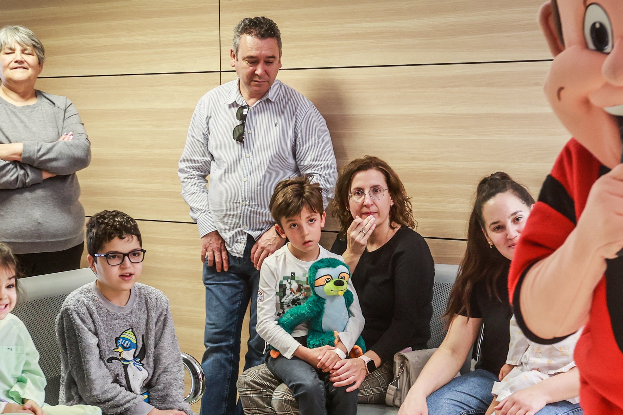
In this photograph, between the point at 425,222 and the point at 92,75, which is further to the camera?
the point at 92,75

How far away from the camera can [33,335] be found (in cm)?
287

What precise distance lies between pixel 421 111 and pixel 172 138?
124 cm

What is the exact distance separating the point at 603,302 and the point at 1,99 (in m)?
2.94

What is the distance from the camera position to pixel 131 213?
437 centimetres

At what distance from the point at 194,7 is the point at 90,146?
2.43ft

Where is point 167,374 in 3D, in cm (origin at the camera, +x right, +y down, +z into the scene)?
(-43, 50, 278)

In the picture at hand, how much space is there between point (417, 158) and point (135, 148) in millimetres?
1437

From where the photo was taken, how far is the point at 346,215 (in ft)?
11.0

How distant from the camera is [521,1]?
327cm

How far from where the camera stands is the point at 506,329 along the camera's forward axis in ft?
9.49

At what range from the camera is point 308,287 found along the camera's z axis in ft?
10.1

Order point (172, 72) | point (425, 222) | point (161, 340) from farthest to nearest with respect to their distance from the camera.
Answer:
point (172, 72) → point (425, 222) → point (161, 340)

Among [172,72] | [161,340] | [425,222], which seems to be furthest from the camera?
[172,72]

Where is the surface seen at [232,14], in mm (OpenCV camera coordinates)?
(-327, -792, 3954)

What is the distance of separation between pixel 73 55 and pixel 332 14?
142 cm

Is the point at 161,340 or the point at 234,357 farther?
the point at 234,357

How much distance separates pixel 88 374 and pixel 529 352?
4.13 feet

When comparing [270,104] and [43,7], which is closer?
[270,104]

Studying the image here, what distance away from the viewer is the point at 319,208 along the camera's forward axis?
3.14 m

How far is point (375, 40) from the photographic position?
11.8 feet

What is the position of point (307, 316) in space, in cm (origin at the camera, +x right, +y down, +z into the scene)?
(-1, 35, 306)

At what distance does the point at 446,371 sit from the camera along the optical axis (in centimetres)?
288
